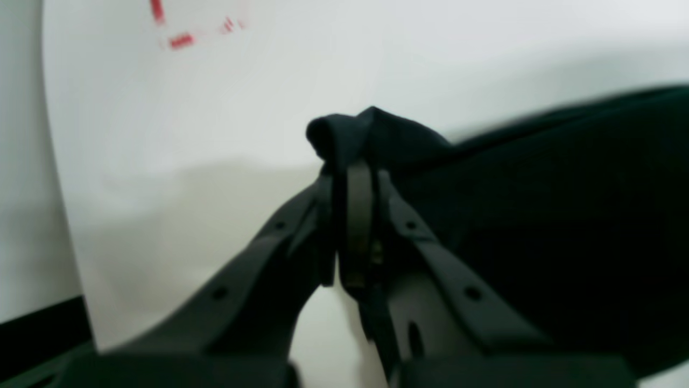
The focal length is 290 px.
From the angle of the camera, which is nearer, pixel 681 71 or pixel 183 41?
pixel 681 71

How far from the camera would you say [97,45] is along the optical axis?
26.7cm

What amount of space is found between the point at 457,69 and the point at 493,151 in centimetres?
5.6

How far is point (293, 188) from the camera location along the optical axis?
21.7 cm

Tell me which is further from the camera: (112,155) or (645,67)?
(112,155)

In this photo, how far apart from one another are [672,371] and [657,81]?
0.156 meters

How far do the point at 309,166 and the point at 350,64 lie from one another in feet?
0.247

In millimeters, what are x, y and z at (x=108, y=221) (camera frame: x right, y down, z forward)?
(-226, 23, 270)

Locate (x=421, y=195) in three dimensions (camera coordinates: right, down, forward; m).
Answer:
(0.043, -0.001, 0.177)

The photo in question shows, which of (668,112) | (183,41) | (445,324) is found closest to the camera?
(445,324)

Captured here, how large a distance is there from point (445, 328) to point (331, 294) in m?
0.163

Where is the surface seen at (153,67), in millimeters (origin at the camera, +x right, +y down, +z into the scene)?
(-169, -111, 249)

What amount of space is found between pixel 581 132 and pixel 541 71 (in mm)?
41

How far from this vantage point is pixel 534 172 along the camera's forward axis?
162 millimetres

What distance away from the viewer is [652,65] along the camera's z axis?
152mm

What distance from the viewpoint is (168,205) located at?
0.254 m

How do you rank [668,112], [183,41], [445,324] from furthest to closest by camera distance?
[183,41], [668,112], [445,324]

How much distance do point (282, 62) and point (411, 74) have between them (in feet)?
0.306

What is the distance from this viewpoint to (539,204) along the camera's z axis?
0.162 m

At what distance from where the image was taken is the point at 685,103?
14.7 centimetres

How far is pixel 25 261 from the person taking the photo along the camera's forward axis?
34.7 cm

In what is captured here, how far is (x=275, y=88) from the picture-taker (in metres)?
0.215

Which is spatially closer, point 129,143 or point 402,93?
point 402,93
